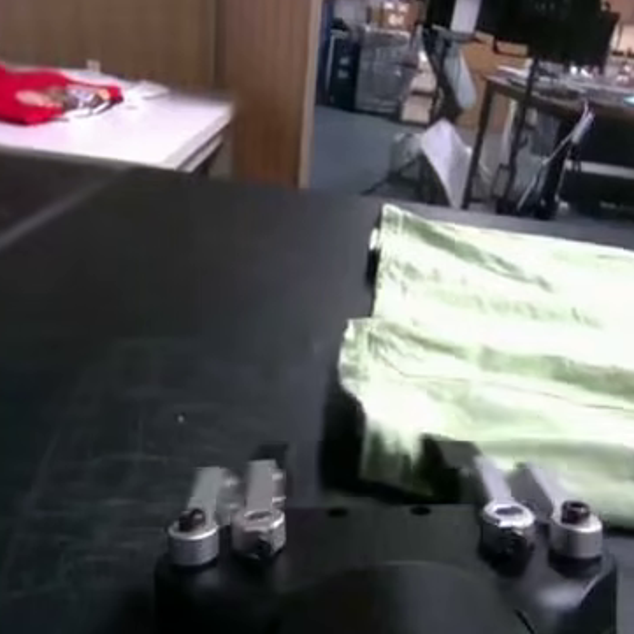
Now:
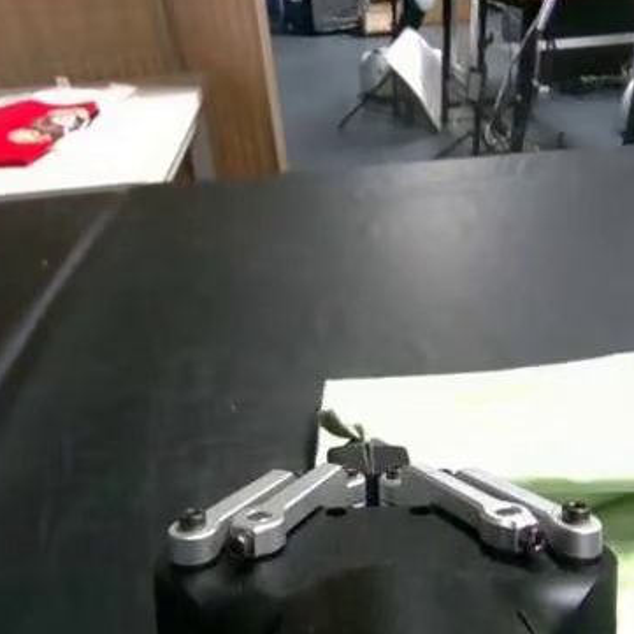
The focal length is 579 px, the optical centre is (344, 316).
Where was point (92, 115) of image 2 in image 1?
[114, 99]
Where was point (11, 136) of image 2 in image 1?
[19, 95]
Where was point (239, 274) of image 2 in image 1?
[230, 271]
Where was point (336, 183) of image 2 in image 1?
[361, 208]
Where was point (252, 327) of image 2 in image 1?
[231, 329]
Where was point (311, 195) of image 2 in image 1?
[331, 214]
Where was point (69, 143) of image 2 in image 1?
[82, 118]
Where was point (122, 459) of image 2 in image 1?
[5, 453]
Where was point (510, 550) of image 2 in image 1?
on the gripper
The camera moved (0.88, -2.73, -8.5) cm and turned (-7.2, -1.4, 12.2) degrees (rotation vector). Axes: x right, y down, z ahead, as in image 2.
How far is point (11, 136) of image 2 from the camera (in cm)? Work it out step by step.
Same point in image 1: (19, 95)
Lens distortion: small
With the camera's turn undone = (19, 95) rotated by (7.2, 1.4, -12.2) degrees = (-27, 89)
Disparity in y = 89 - 136 = -47 px
Pixels from centre = 89 - 316 = -227 px
Depth = (focal length * move down - pixels from centre * move ahead) / disparity = (579 * (-2.73) - (-227) * (-8.5)) / (-47) = (-1580.67 - 1929.5) / (-47) = -3510.17 / (-47) = 74.7 cm
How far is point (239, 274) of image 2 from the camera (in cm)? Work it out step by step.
Same point in image 1: (230, 271)
Lens distortion: small
With the camera's turn undone = (230, 271) rotated by (7.2, 1.4, -12.2) degrees = (228, 222)
Disparity in y = 222 - 274 = -52 px
Pixels from centre = 222 - 316 = -94 px
Depth = (focal length * move down - pixels from centre * move ahead) / disparity = (579 * (-2.73) - (-94) * (-8.5)) / (-52) = (-1580.67 - 799) / (-52) = -2379.67 / (-52) = 45.8 cm
